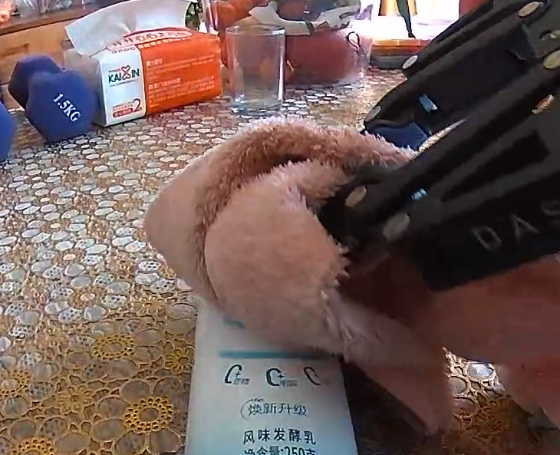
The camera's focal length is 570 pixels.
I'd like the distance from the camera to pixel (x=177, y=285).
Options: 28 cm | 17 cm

28 cm

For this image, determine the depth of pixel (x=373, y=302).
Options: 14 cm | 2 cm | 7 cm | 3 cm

14 cm

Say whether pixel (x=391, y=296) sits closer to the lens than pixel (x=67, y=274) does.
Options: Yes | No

Yes

